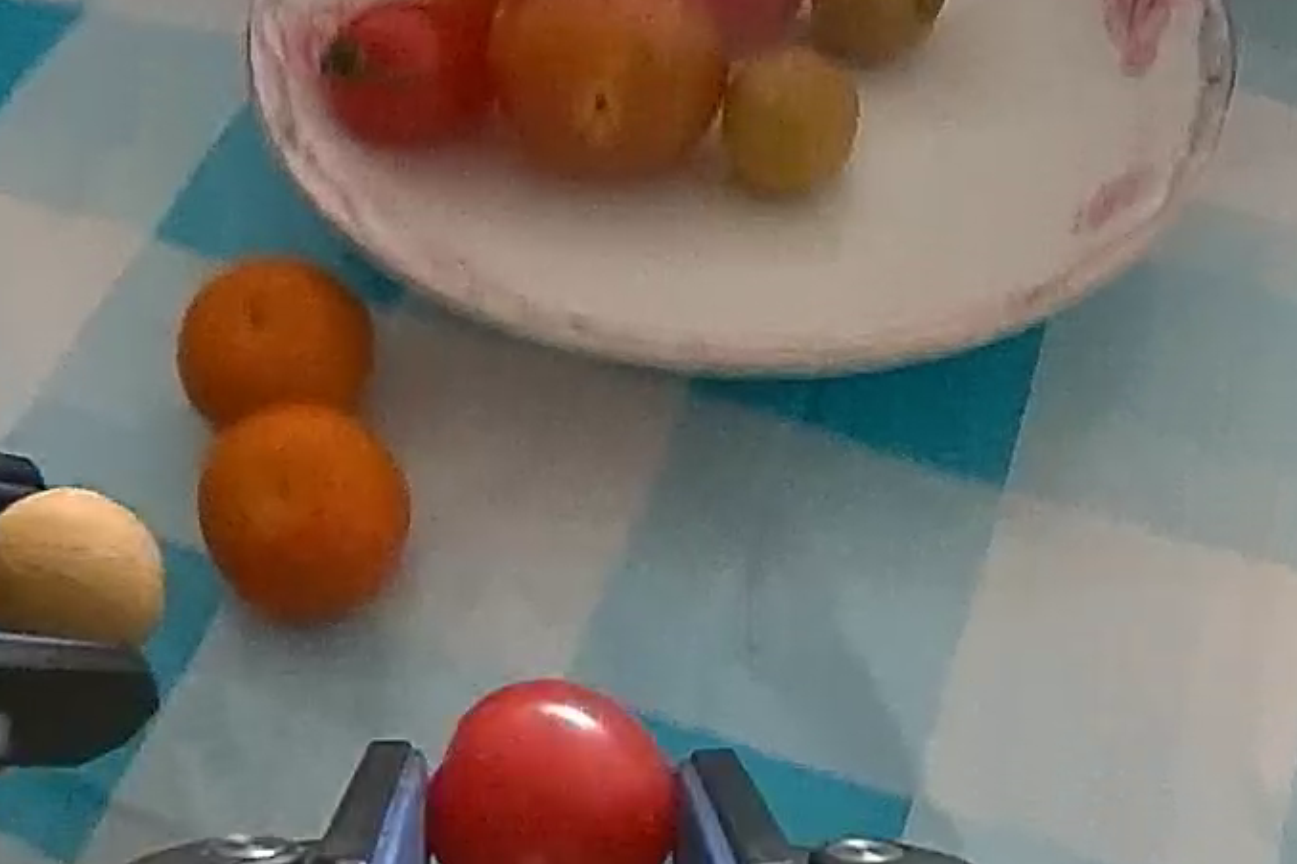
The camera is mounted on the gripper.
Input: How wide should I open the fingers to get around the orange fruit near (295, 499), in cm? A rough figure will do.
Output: 3 cm
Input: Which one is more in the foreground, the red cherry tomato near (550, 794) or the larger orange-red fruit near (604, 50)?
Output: the red cherry tomato
